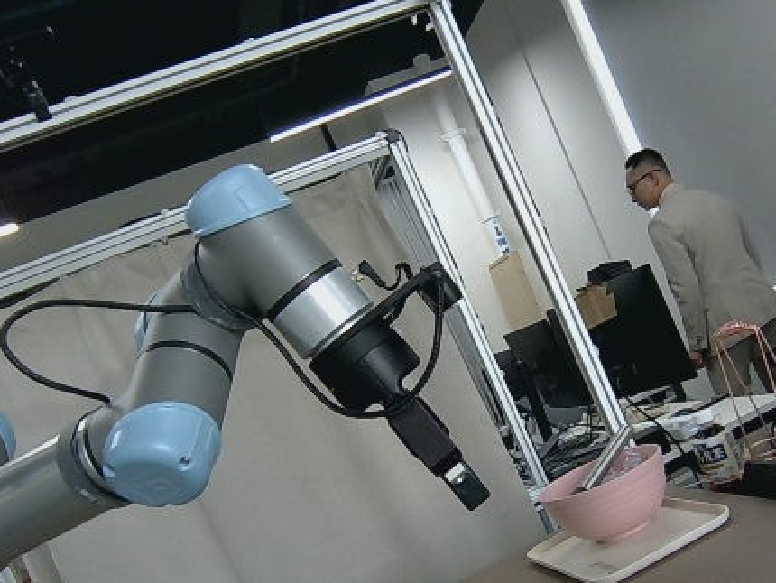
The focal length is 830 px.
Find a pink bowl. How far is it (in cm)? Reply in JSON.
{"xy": [605, 515], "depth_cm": 118.3}
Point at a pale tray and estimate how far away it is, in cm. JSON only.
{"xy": [684, 520], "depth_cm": 116.9}
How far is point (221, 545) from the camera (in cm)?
188.0
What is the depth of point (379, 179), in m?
2.038
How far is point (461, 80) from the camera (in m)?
1.422
